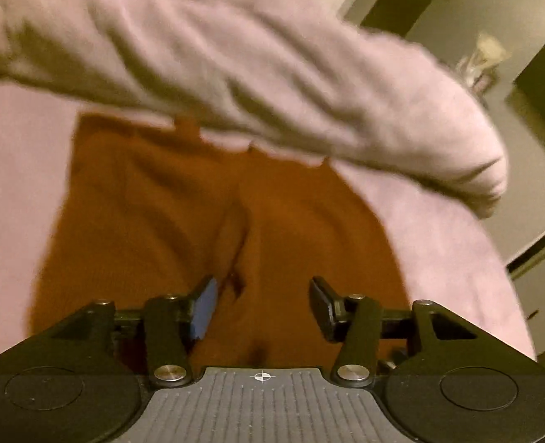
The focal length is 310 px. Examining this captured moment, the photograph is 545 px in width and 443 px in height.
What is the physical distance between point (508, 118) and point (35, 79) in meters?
2.43

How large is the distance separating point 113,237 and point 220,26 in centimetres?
29.3

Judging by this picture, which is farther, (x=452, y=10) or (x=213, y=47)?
(x=452, y=10)

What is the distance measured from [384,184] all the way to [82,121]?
0.43 m

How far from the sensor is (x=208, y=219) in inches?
9.94

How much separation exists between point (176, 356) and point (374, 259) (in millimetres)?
291

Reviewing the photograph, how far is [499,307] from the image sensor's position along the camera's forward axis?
449mm

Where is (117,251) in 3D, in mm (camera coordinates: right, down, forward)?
(-113, 23, 205)

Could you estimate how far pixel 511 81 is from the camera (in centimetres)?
155.9

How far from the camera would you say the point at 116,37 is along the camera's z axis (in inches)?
10.76

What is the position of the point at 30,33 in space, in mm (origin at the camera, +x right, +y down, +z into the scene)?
(-281, -215, 224)

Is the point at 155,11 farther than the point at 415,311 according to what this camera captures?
Yes

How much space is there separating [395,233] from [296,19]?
0.34 metres

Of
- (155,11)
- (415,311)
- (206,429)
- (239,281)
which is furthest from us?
(155,11)

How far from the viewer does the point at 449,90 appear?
0.47 meters

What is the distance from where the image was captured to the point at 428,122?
46.0 centimetres

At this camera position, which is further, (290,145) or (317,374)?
(290,145)

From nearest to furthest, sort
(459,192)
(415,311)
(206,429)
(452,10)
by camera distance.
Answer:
(206,429), (415,311), (459,192), (452,10)

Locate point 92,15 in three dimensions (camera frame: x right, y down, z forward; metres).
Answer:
(-0.209, -0.239, 0.255)

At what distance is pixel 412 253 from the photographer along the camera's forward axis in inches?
16.03

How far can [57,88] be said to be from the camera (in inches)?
11.09

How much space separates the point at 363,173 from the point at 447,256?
20.1 cm

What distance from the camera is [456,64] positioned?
1.79 meters
